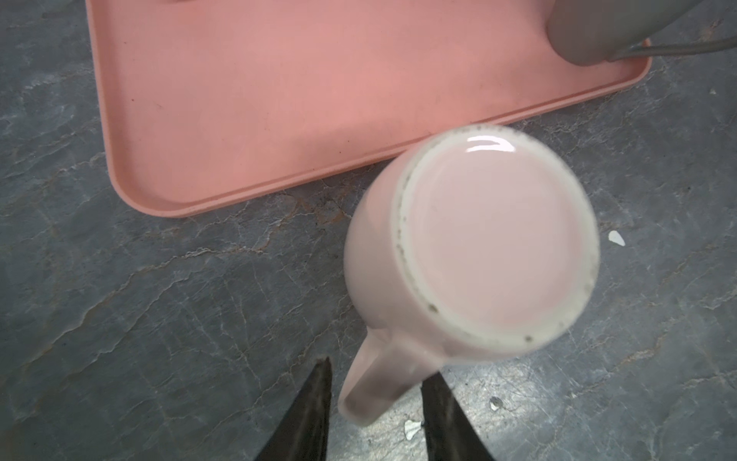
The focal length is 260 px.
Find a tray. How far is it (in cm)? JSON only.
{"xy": [238, 120], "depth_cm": 16.7}
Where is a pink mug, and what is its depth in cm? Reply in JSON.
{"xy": [478, 246], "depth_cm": 6.1}
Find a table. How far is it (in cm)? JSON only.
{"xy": [119, 319], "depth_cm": 14.1}
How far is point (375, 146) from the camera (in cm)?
17.3
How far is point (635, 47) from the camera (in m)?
0.18
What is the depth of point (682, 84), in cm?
21.3
